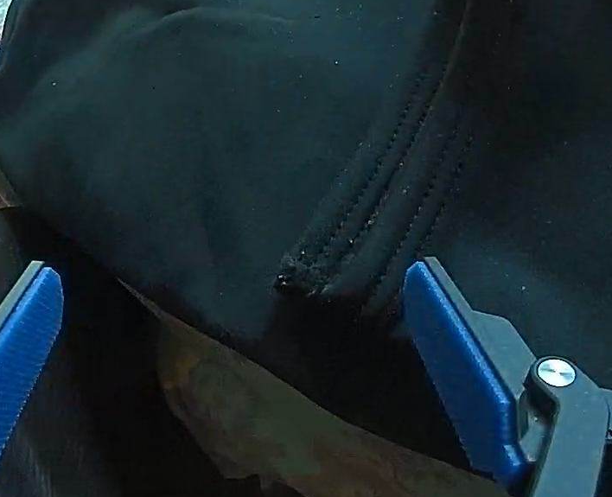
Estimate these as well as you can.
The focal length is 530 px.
Which one's further back, the point at (200, 397) or the point at (524, 270)?
the point at (200, 397)
The point at (186, 416) — depth?
12.0in
Let me know the depth of the point at (429, 329).
4.3in
From the camera, how far is the point at (503, 191)?
5.4in
